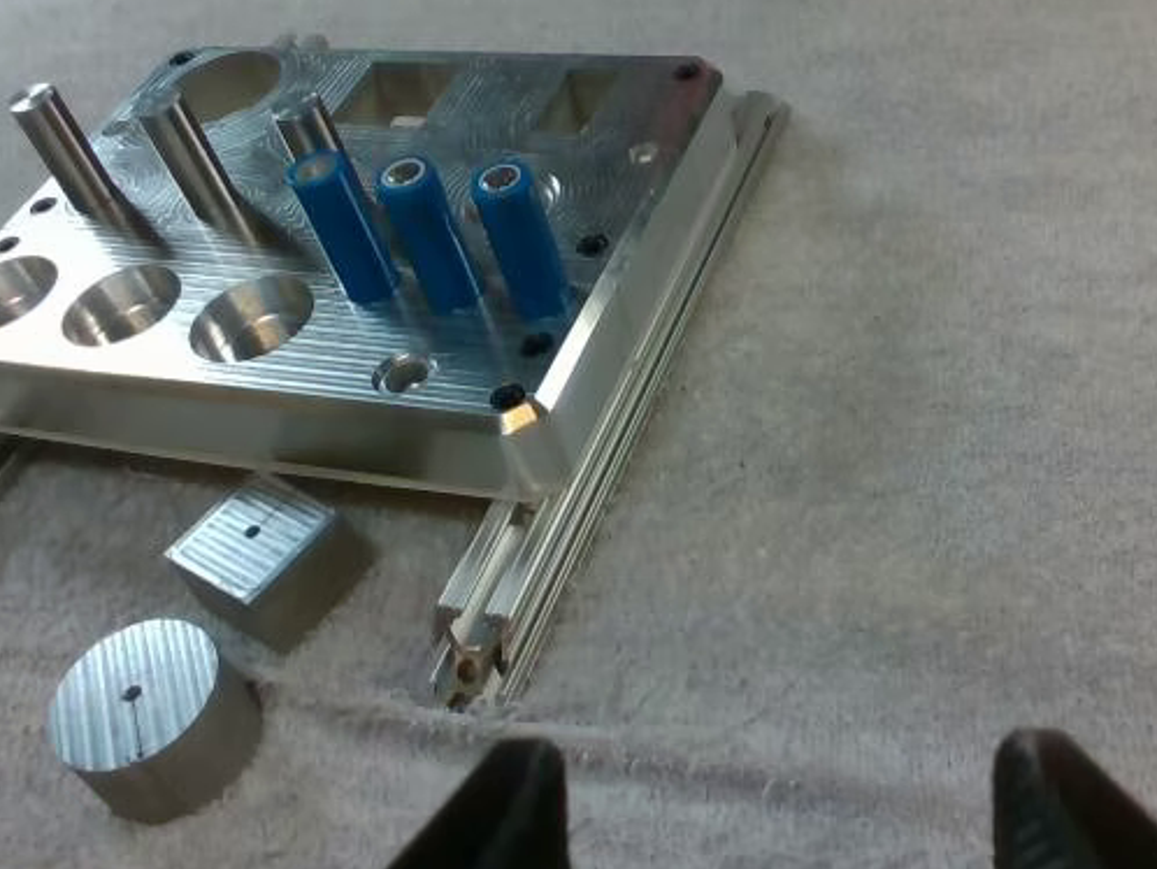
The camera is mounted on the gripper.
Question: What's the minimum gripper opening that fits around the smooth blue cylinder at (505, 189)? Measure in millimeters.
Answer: 18 mm

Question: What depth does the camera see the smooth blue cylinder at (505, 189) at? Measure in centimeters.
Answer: The camera is 39.6 cm from the smooth blue cylinder at (505, 189).

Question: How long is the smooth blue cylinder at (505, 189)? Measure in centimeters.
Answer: It's about 4.9 cm long.

